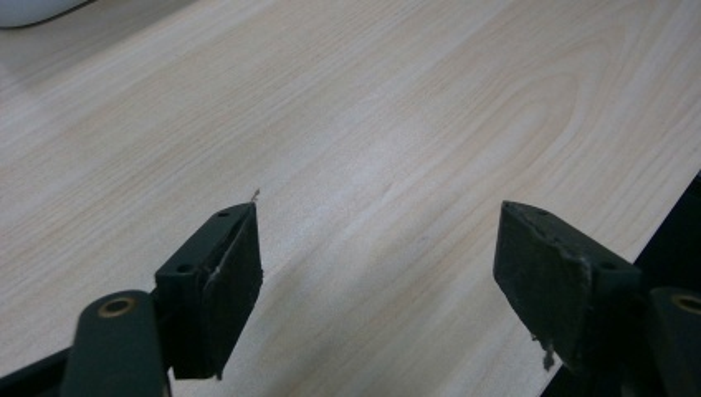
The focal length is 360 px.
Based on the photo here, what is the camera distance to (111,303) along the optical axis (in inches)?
2.45

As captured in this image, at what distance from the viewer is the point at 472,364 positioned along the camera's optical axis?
0.366ft

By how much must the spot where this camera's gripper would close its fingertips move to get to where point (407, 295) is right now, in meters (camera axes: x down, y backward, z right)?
(0.025, -0.006, 0.009)

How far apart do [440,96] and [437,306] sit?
8.8 centimetres

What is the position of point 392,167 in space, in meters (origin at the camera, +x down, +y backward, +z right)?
(-0.012, -0.139, 0.016)

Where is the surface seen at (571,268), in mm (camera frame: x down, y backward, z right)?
(13, -67, 41)

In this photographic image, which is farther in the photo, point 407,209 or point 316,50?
point 316,50

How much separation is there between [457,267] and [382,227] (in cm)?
2.9

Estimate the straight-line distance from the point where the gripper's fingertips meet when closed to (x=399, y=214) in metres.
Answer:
0.02

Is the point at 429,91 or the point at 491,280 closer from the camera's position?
the point at 491,280

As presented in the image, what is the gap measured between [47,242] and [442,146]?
148 mm

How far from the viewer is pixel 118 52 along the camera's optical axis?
6.28 inches

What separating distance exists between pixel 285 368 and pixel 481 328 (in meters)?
0.06

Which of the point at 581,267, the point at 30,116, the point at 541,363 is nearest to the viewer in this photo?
the point at 581,267

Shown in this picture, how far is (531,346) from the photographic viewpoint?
0.374 feet

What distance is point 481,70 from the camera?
0.528 feet

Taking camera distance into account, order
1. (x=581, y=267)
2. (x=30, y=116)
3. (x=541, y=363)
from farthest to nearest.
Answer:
(x=30, y=116) → (x=541, y=363) → (x=581, y=267)

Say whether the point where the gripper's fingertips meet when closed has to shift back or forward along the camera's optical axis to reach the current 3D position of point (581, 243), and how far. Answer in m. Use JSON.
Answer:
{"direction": "back", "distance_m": 0.044}

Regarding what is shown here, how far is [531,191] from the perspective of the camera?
5.39 inches

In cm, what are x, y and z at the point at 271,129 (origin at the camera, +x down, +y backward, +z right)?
(-2.8, -14.5, -3.2)

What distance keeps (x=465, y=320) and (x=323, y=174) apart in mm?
71

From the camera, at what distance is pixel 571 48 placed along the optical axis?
0.17m

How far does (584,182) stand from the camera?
0.14m

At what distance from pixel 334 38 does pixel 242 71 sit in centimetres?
4.5

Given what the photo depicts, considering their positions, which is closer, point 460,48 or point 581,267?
point 581,267

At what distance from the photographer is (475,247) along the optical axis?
127 millimetres

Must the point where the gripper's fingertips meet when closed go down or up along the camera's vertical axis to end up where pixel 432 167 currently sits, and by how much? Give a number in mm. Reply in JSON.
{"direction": "up", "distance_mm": 19}
